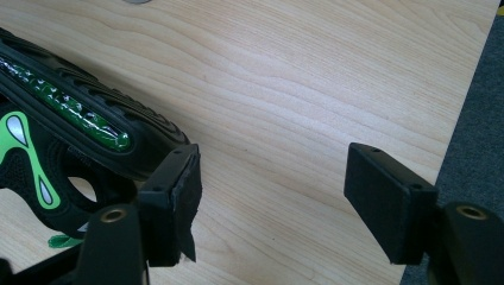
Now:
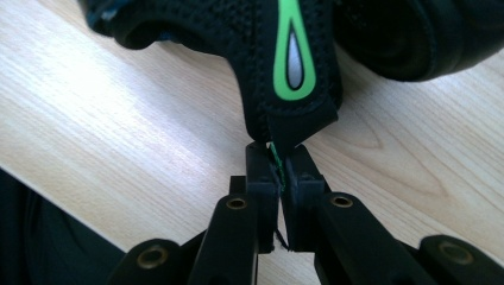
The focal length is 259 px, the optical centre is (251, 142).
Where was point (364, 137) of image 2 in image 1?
hidden
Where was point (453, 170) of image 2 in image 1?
[233, 232]
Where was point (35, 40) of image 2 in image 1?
out of view
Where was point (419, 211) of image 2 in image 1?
[215, 267]
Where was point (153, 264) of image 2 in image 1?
on the gripper
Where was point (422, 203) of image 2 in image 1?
[216, 260]
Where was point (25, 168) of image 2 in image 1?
out of view
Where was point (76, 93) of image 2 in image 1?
out of view
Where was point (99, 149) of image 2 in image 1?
out of view
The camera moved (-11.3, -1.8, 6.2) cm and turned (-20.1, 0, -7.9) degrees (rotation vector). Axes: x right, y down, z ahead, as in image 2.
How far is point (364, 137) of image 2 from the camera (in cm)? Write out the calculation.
Same point in image 1: hidden, so can't triangulate
Depth ≈ 12.3 cm
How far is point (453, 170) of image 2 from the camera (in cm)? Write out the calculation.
Same point in image 1: (233, 232)
Lens distortion: small
Corrected for the turn = (233, 232) rotated by (20.1, 0, 7.9) degrees = (229, 135)
Disparity in x = 229 - 453 = -224 px
Pixels from centre = 229 - 251 = -22 px
Depth = (focal length × move right - pixels from centre × move ahead) / disparity = (259 × (-11.3) - (-22) × 6.2) / (-224) = (-2926.7 - (-136.4)) / (-224) = -2790.3 / (-224) = 12.5 cm
